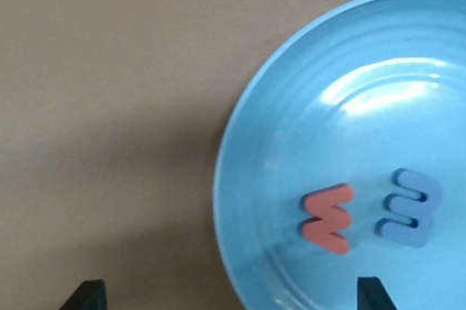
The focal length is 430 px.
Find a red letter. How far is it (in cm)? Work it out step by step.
Pixel: (326, 218)
Opposite edges: (324, 249), (329, 188)
Span in the image = √((329 - 324)² + (249 - 188)²) = 61 px
True span ≈ 3.1 cm
Distance = focal length · true span / span in the image = 430 · 3.1 / 61 = 21.9 cm
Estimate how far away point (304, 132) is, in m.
0.21
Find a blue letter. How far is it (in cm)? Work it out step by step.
Pixel: (409, 208)
Opposite edges: (398, 242), (422, 174)
Span in the image = √((422 - 398)² + (242 - 174)²) = 72 px
True span ≈ 3.6 cm
Distance = focal length · true span / span in the image = 430 · 3.6 / 72 = 21.5 cm
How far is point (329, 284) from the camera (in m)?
0.22
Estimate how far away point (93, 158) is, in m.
0.23
